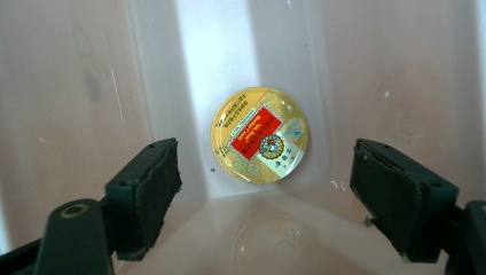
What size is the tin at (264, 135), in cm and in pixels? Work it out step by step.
Real size ≈ 6.8 cm
Endpoints: (211, 135), (307, 135)
Apparent size = 307 − 211 = 96 px
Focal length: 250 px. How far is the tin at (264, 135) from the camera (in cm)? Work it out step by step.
Distance = focal length × real size / apparent size = 250 × 6.8 / 96 = 17.7 cm
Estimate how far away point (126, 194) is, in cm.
6.5
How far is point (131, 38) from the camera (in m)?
0.192
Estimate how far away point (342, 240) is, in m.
0.206
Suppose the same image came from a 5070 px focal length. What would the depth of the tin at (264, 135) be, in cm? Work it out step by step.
Distance = focal length × real size / apparent size = 5070 × 6.8 / 96 = 359.1 cm
